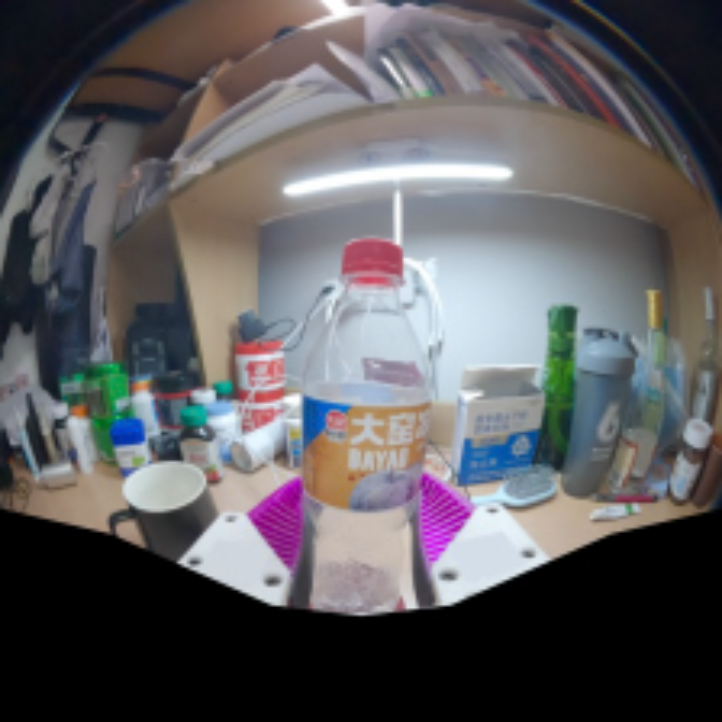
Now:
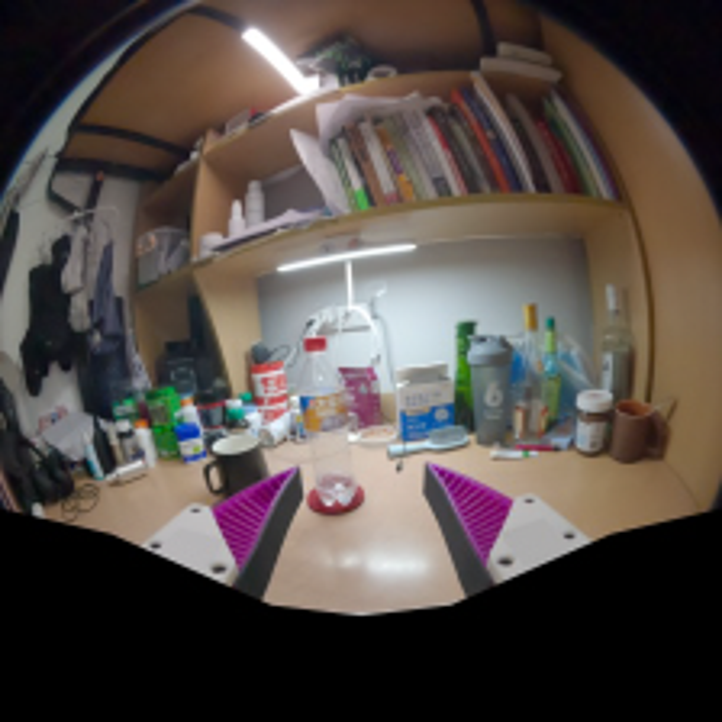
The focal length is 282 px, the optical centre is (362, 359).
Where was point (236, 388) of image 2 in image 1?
[212, 374]
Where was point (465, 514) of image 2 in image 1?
on the gripper
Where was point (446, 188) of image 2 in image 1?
[549, 109]
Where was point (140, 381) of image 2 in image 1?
[98, 353]
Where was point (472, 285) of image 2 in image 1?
[551, 263]
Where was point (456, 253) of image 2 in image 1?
[532, 219]
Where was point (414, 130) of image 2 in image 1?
[493, 51]
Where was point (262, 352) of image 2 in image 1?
[253, 325]
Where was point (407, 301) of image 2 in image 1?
[466, 274]
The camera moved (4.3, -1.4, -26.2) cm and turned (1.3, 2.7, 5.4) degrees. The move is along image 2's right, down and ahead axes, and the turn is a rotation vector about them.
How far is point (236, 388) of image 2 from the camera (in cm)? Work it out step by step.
Same point in image 1: (212, 374)
Lens distortion: too large to triangulate
Estimated depth ~ 76.0 cm
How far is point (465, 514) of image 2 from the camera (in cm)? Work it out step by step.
Same point in image 1: it moves with the camera, so can't triangulate
Estimated depth ~ 9.5 cm
